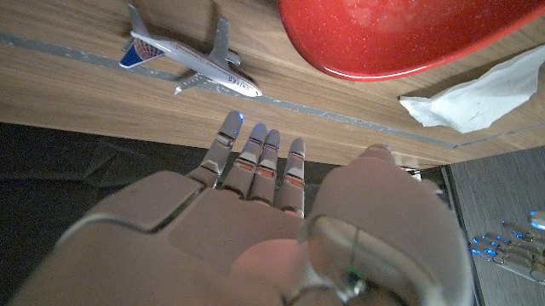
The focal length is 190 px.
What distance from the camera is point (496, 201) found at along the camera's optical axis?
1.406 m

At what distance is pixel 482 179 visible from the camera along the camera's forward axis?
1.424 m

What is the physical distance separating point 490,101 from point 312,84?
0.870ft

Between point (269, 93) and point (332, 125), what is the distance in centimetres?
16.0

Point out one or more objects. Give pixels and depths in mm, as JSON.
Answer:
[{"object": "toy plane", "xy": [189, 58], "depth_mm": 186}, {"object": "crumpled white cloth", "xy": [481, 89], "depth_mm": 253}]

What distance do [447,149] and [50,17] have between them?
0.763 metres

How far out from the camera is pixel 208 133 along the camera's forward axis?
0.405 m

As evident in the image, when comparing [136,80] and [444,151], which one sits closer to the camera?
[136,80]

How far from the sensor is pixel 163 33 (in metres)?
0.183

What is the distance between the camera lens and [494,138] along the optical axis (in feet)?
1.472

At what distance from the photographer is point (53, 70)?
0.749 feet

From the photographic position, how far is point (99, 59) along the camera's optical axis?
0.698ft

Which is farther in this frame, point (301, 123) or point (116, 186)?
point (116, 186)

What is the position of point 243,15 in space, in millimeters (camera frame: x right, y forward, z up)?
(-29, 167, 118)

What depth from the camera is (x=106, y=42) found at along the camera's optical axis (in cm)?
19.1

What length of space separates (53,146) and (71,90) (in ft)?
0.704

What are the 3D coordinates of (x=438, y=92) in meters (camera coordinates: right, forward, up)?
(0.238, 0.276, 0.091)

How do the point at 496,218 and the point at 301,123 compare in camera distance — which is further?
the point at 496,218
